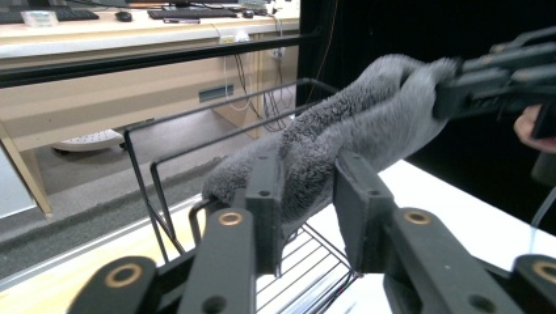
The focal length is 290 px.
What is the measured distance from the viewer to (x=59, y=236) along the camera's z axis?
118.1 cm

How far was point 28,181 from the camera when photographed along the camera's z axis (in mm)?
1163

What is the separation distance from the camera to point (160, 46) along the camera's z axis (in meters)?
1.239

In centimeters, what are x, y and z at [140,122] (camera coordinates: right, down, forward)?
(-67.0, -17.0, 138.2)

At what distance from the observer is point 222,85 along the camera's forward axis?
1.571 metres

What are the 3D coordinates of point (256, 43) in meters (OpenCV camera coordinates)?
(-0.092, -0.475, 1.188)

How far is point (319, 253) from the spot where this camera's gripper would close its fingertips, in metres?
0.364

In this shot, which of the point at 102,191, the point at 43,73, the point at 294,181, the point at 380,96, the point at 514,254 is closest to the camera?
the point at 294,181

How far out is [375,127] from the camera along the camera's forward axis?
0.428 feet

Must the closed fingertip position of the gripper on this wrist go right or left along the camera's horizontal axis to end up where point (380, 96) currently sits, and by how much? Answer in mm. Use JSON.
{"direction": "right", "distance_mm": 42}

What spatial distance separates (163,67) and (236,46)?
1.372 feet

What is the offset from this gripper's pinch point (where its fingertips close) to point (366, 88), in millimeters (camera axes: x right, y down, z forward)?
(35, -42, 30)

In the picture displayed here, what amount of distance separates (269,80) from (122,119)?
848 millimetres

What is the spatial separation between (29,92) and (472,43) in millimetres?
1718

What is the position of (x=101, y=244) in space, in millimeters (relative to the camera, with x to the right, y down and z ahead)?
(-277, 136, 443)

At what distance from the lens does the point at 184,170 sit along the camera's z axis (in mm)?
1617

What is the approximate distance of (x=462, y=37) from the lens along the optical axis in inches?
44.93

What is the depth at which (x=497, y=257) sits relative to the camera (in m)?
0.455

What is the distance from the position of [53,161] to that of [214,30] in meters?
1.168

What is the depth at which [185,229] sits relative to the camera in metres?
0.481

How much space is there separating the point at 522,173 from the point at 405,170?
0.731 metres

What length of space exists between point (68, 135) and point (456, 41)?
1.670 meters

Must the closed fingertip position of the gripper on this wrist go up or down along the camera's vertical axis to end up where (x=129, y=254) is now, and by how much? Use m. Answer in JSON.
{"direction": "down", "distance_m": 0.141}

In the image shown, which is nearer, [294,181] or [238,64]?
[294,181]

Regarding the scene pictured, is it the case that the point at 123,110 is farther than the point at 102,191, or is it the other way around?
the point at 102,191

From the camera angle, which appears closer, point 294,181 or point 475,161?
point 294,181

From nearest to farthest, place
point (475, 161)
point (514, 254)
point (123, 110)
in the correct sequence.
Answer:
point (514, 254) < point (475, 161) < point (123, 110)
